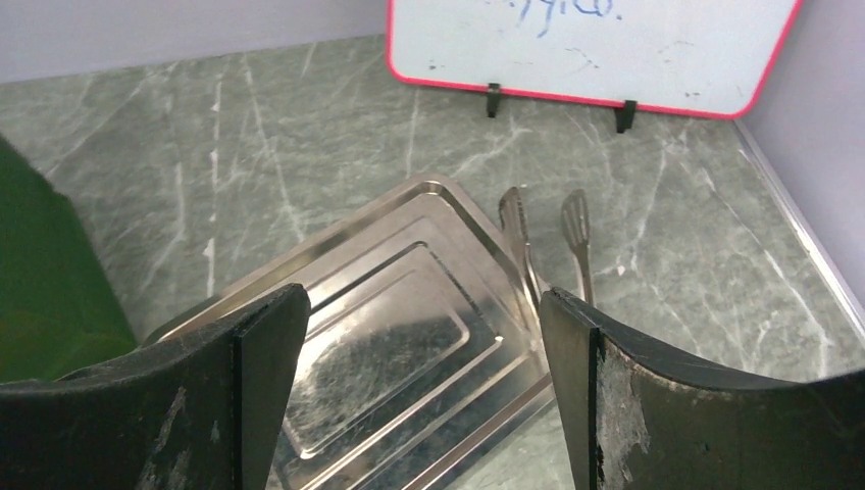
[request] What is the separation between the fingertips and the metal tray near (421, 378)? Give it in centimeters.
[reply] 26.5 cm
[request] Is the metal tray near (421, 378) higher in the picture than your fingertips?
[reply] no
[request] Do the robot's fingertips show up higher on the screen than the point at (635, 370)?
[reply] yes
